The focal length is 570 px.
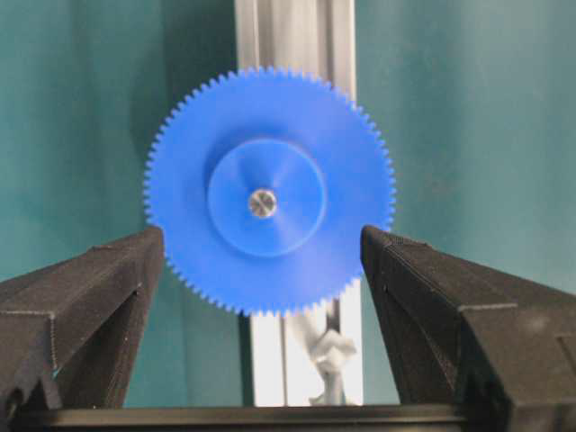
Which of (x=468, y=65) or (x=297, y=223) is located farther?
(x=468, y=65)

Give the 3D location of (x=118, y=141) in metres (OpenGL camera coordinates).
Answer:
(-0.093, 0.041, -0.333)

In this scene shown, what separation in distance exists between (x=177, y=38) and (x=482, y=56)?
170mm

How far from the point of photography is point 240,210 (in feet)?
0.88

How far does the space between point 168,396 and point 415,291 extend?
0.902 feet

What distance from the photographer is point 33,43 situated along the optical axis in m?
0.33

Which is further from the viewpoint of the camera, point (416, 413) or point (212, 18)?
point (212, 18)

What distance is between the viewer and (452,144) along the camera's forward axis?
322mm

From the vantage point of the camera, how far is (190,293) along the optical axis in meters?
0.34

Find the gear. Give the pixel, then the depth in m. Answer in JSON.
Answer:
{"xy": [181, 199], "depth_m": 0.279}

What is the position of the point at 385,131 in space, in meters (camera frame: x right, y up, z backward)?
(0.061, 0.045, -0.324)

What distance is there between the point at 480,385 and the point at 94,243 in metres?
0.29

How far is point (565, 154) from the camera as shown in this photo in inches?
12.53

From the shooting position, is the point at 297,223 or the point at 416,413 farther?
the point at 297,223

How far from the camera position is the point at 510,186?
0.32 meters

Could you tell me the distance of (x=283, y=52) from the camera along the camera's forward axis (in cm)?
29.0

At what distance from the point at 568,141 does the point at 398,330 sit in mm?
235

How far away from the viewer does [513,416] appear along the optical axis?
8.3 centimetres
